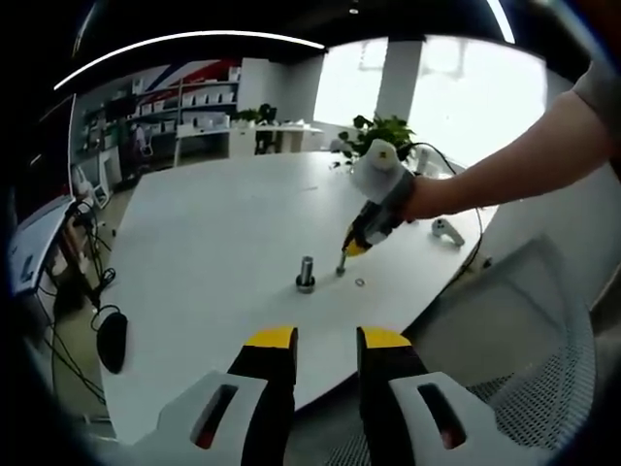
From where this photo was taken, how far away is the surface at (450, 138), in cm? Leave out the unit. 213.0
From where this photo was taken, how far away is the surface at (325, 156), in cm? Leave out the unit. 131.9
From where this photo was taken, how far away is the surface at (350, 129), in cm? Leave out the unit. 349.3
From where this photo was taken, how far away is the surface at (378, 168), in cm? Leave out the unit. 23.4
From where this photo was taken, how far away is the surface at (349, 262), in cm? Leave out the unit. 44.8
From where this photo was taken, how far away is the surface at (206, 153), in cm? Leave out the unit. 384.5
